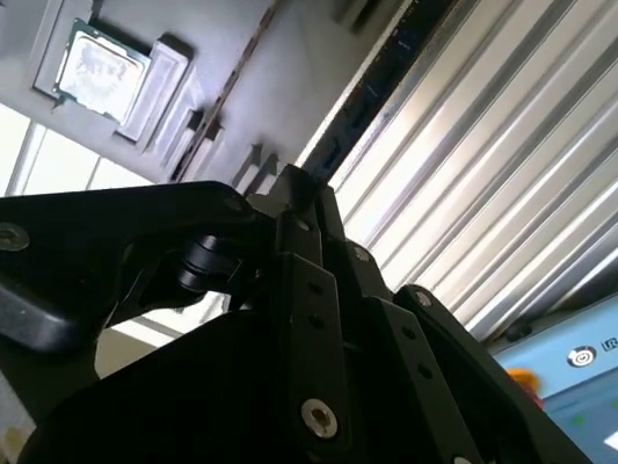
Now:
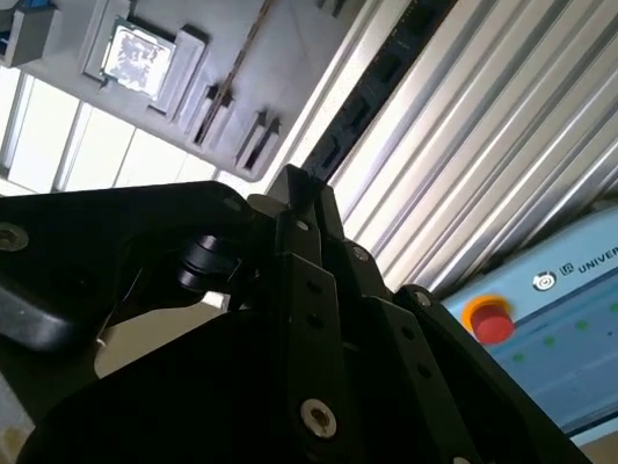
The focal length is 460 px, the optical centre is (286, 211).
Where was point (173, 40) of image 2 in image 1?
[147, 52]
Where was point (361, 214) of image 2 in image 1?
hidden
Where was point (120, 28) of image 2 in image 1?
[79, 34]
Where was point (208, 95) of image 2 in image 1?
[190, 123]
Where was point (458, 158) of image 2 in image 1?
[490, 208]
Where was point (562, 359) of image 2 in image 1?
[592, 438]
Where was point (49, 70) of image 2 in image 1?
out of view
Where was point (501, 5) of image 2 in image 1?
[560, 29]
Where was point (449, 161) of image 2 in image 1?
[478, 212]
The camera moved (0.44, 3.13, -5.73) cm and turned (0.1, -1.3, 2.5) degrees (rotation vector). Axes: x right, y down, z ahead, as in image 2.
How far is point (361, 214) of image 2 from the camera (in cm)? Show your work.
Match in image 1: hidden, so can't triangulate
Estimated depth ≈ 34.8 cm
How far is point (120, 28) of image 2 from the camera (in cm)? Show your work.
Match in image 1: (79, 34)
Lens distortion: small
Without the rotation = (79, 34) rotated by (-0.1, 1.3, -2.5) degrees = (84, 46)
Parallax in x = 84 - 120 = -36 px
Pixels from centre = 84 - 286 = -202 px
Depth = (focal length · move right - pixels from centre · move ahead) / parallax = (460 · 0.44 - (-202) · (-5.73)) / (-36) = (202.4 - 1157.46) / (-36) = -955.06 / (-36) = 26.5 cm
